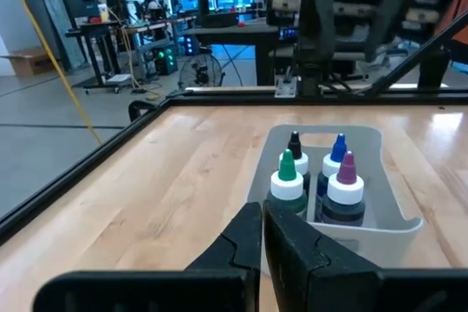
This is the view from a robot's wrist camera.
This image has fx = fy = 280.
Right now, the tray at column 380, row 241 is 14.5 cm from the gripper tips.
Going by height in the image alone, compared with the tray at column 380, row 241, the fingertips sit higher.
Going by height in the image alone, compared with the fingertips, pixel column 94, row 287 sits lower.
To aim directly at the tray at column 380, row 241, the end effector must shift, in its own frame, down.
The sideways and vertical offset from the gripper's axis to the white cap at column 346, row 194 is 8.1 cm to the right and 4.9 cm down.
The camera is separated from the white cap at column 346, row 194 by 22.6 cm.
